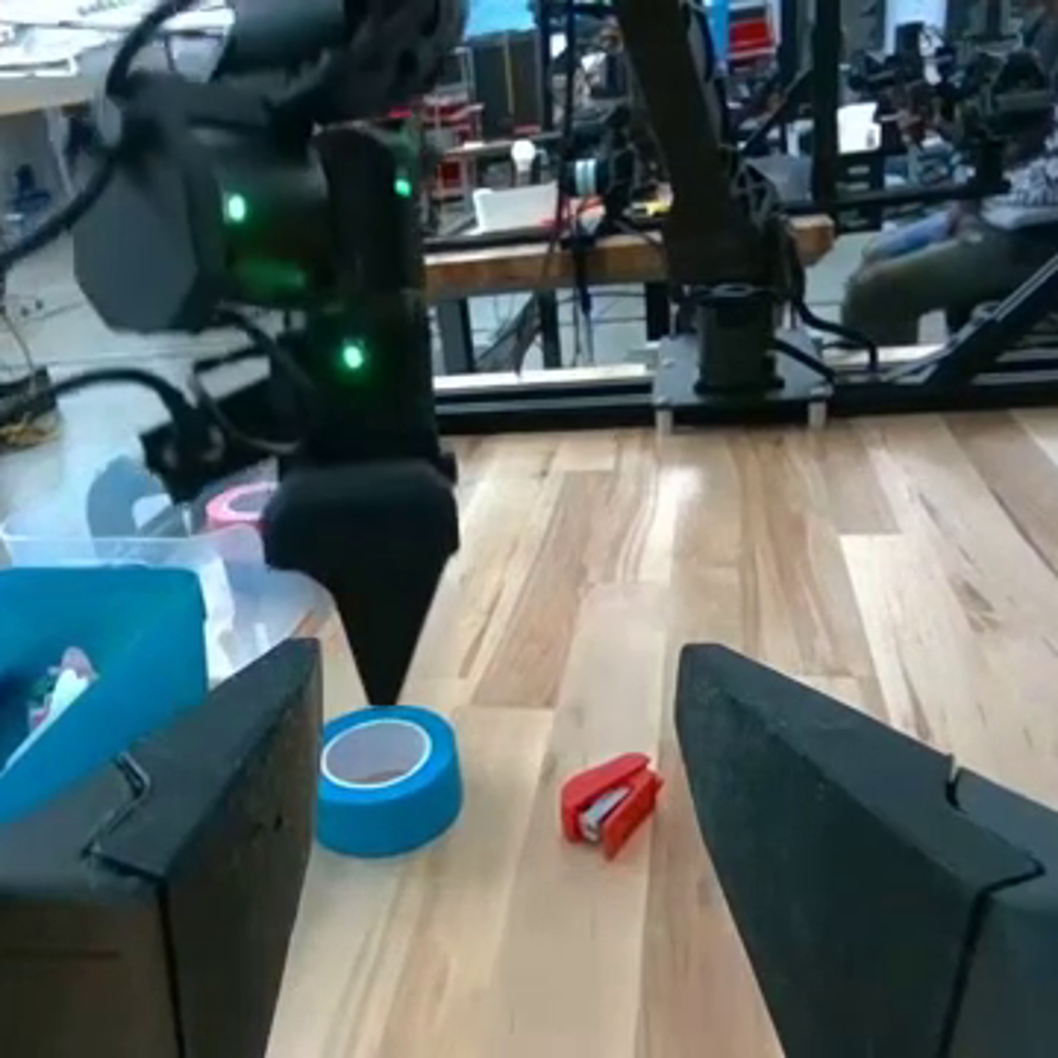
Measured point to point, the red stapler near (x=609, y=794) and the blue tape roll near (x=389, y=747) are three inches apart.
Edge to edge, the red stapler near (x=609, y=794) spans one inch.
